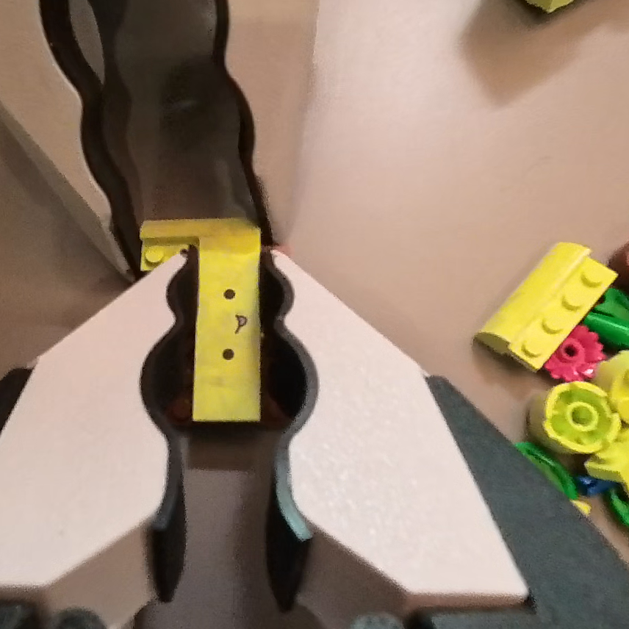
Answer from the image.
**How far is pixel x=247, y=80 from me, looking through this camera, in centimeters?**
Approximately 13.0 centimetres.

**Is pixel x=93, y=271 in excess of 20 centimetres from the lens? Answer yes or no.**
No.

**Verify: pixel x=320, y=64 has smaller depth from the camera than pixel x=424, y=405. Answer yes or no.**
No.

